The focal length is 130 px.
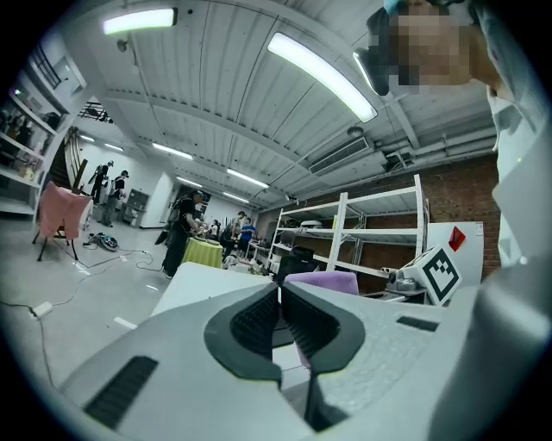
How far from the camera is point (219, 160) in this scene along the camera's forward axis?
11.969 feet

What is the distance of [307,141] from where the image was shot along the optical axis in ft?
7.138

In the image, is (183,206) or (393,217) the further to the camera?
(183,206)

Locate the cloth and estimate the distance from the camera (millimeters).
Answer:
[323, 282], 176 millimeters

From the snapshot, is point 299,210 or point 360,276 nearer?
point 360,276

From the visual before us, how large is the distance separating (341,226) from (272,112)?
2.043 metres

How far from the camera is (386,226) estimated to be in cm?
164.5

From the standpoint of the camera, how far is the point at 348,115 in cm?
141.1

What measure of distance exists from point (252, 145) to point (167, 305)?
10.022 feet

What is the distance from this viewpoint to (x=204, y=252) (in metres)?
1.851

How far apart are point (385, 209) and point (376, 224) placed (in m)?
0.302

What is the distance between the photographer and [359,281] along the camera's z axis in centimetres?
176.9

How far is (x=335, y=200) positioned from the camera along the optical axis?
9.343 ft

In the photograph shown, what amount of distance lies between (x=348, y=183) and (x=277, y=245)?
2161mm

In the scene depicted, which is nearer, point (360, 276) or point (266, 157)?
point (360, 276)

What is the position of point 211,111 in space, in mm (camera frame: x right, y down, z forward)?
(-1200, -1978, 1838)

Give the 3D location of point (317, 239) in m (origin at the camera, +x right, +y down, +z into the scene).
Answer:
(0.961, 0.477, 2.988)

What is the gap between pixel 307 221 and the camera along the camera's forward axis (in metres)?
2.537
